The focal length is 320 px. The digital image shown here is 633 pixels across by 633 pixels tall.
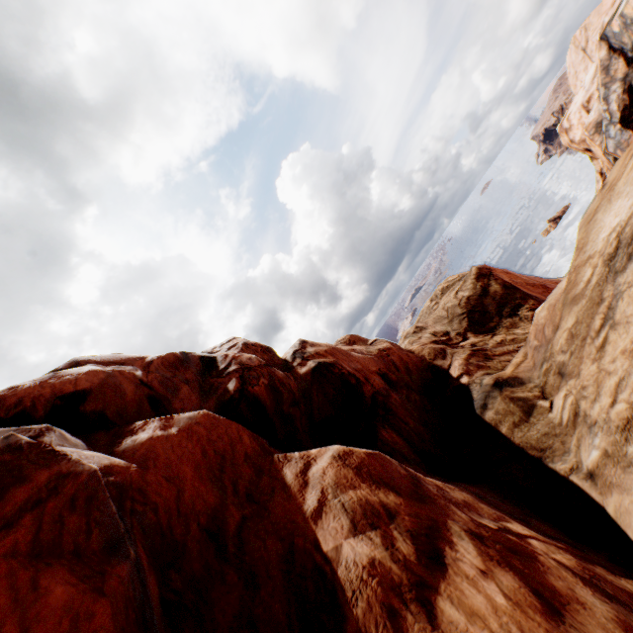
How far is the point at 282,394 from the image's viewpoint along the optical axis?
32.0 feet

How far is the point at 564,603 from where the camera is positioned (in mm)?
3367

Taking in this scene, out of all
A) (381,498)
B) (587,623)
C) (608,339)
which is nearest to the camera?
(587,623)

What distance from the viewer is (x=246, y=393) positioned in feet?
28.6

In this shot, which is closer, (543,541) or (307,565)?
(307,565)

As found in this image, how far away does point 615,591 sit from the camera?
3.72 m

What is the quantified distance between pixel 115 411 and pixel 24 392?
1.53 meters

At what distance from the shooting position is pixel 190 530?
4.27m

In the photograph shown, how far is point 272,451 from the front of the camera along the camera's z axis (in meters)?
6.62

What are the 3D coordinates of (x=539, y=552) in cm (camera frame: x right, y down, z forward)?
(297, 314, 421)

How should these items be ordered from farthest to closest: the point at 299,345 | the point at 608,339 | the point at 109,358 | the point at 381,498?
the point at 299,345, the point at 109,358, the point at 608,339, the point at 381,498

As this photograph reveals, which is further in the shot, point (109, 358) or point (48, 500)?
point (109, 358)

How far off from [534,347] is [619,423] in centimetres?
457

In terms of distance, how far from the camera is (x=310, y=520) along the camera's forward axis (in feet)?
15.0

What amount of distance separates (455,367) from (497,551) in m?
9.55

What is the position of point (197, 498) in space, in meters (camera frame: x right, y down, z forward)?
(-1.75, 2.68, 4.65)

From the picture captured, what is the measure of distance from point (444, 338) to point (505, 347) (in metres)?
3.85

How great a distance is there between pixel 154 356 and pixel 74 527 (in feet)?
21.7

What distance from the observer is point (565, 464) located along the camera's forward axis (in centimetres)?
695

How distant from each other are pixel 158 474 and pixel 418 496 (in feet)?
13.2

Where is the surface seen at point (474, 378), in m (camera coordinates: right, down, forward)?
(5.86, 2.30, 11.76)

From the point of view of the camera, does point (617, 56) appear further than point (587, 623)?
Yes

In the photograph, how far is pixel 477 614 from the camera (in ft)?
10.1
